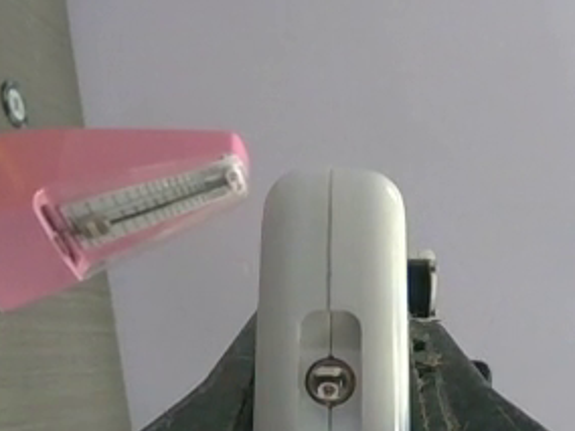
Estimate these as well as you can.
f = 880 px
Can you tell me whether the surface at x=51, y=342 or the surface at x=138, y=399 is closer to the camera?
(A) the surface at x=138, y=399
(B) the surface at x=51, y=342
B
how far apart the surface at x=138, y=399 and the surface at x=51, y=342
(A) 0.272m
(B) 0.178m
B
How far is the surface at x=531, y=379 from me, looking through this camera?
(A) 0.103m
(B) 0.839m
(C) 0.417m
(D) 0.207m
B
